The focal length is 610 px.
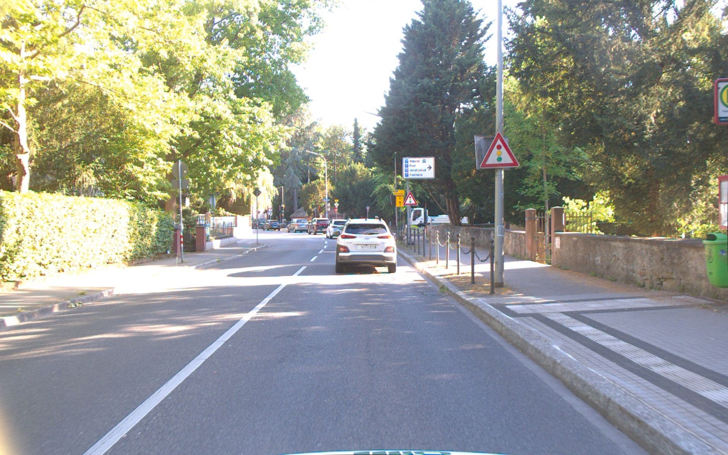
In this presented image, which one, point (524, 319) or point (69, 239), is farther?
point (69, 239)

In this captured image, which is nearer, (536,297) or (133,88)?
(536,297)

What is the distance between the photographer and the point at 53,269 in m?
15.0

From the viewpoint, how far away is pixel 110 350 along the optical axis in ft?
23.7

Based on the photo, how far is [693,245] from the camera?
1016cm

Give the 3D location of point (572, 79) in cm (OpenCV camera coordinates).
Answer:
(520, -354, 1570)

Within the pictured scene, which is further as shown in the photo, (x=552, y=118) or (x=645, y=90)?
(x=552, y=118)

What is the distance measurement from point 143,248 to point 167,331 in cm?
1384

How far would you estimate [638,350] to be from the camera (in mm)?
6411

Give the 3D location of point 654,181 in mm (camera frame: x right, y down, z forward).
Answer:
(7145, -1016, 15371)

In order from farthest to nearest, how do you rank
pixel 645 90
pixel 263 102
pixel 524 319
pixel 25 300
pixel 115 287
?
pixel 263 102 → pixel 645 90 → pixel 115 287 → pixel 25 300 → pixel 524 319

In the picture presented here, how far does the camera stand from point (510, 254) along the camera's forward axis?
22100 millimetres

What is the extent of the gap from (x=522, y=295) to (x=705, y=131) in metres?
4.48

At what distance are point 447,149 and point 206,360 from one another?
36296 mm

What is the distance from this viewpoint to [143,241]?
21179 millimetres

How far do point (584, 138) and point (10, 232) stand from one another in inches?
541

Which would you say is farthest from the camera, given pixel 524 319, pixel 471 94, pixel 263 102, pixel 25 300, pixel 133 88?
pixel 471 94

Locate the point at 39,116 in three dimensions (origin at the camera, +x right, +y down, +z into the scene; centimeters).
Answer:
(-1095, -337, 2028)

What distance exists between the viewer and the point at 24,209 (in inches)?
534

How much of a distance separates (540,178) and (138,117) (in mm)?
19132

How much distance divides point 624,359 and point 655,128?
810cm

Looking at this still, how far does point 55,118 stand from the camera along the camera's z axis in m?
21.4

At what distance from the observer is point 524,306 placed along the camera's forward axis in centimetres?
969
